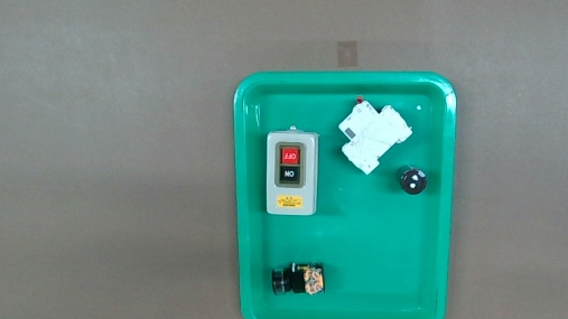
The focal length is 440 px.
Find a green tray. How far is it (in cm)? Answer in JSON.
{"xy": [380, 237], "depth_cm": 56.6}
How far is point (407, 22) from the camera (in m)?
0.514
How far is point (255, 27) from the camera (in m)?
0.525
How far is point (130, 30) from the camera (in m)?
0.535
